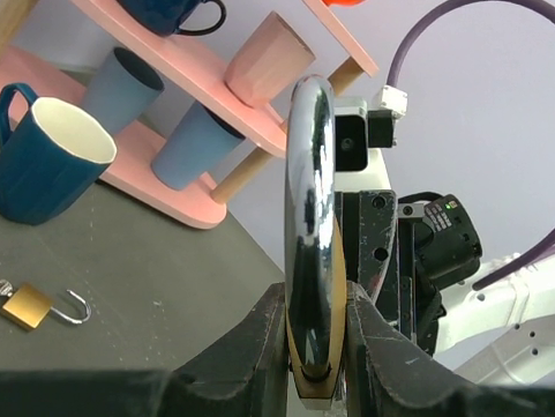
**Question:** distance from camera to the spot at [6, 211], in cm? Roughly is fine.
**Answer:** 46 centimeters

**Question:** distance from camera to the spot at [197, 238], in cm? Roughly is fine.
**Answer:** 70 centimeters

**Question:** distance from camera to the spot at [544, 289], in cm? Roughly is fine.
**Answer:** 38 centimeters

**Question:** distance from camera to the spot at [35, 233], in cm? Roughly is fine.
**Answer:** 48 centimeters

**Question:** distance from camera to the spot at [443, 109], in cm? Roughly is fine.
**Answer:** 75 centimeters

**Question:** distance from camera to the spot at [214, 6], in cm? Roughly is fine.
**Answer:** 77 centimeters

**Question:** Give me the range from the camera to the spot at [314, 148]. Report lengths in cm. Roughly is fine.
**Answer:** 9 centimeters

